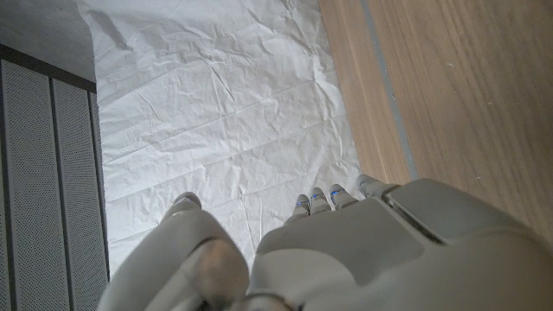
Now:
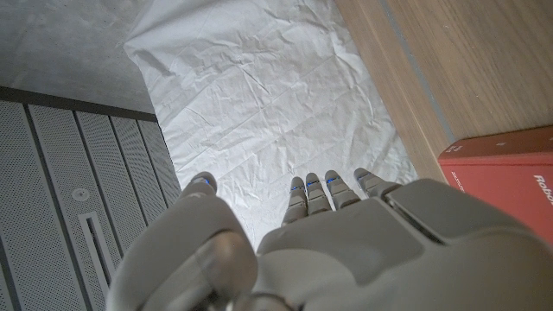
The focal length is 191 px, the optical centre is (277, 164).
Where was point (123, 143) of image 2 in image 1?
[59, 113]
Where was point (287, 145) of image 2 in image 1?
[242, 166]
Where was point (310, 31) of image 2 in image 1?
[292, 47]
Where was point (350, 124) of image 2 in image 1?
[316, 160]
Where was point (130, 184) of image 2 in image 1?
[55, 164]
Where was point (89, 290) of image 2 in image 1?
out of view
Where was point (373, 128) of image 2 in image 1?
[340, 170]
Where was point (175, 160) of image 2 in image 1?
[106, 149]
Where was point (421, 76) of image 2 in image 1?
[400, 127]
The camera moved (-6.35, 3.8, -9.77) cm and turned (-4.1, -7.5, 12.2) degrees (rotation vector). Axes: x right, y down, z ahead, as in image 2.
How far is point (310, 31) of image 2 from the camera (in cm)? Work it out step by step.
Match in image 1: (292, 47)
Lens distortion: small, but non-square pixels can throw off triangulation
Depth ≈ 62.4 cm
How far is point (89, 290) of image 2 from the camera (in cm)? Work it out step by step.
Match in image 1: out of view, so can't triangulate
Depth ≈ 97.5 cm
